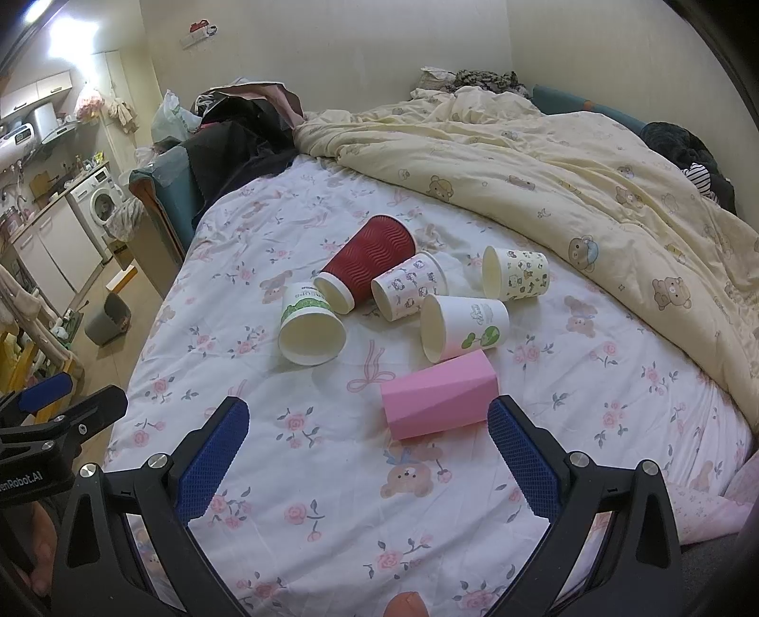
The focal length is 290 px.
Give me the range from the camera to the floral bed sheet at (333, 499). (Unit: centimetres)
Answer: Close to 21.6 cm.
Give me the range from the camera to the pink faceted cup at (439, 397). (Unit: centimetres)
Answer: Close to 22.4 cm.
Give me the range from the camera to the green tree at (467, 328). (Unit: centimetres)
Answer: Close to 26.9 cm.
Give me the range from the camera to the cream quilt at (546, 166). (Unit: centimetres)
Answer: Close to 47.7 cm.
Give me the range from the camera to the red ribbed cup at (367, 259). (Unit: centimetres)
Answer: Close to 35.6 cm.
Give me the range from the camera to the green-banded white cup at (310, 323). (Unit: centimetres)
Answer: Close to 29.1 cm.
